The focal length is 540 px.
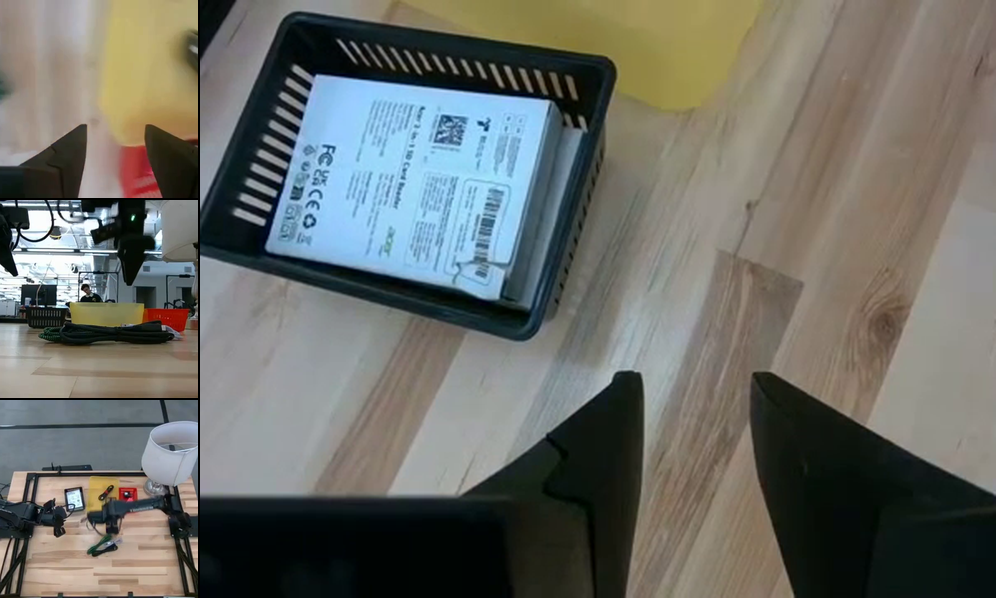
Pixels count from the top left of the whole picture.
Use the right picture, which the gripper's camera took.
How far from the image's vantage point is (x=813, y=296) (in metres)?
0.222

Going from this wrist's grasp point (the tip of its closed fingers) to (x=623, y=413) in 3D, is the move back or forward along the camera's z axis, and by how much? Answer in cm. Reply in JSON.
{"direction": "back", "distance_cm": 2.3}

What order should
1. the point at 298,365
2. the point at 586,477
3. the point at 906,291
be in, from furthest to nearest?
the point at 298,365 → the point at 906,291 → the point at 586,477

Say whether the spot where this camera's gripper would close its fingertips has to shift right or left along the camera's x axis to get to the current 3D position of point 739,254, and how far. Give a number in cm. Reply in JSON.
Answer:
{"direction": "right", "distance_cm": 4.2}

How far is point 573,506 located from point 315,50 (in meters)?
0.269

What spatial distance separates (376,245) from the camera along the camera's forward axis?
0.233 metres

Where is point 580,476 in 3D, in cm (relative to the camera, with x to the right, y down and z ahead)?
(-0.2, 2.1, 6.5)

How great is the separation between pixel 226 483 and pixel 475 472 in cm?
12.3

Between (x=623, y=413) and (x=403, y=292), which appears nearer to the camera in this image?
(x=623, y=413)

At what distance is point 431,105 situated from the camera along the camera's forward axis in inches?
9.38

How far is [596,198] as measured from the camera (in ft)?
0.835

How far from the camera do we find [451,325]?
25.8 centimetres

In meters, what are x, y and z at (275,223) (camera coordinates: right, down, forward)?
(-0.140, -0.033, 0.248)

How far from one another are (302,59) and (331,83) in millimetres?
16

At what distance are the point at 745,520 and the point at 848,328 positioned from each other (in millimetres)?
90

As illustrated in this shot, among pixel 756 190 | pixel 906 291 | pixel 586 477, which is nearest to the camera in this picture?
pixel 586 477

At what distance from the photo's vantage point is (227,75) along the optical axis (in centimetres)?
32.2

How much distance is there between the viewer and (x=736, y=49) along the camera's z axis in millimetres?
257

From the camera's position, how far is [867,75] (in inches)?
9.34

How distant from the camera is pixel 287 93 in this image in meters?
0.251

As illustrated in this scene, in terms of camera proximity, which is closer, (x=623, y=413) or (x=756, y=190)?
(x=623, y=413)

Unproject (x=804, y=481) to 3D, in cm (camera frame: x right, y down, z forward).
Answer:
(3.0, 2.6, 7.4)

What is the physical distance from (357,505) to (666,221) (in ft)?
0.716

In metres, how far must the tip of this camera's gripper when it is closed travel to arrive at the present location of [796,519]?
0.034

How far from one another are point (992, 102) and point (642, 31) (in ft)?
0.521

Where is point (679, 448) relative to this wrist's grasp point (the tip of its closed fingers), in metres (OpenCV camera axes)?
(0.013, 0.042, 0.114)
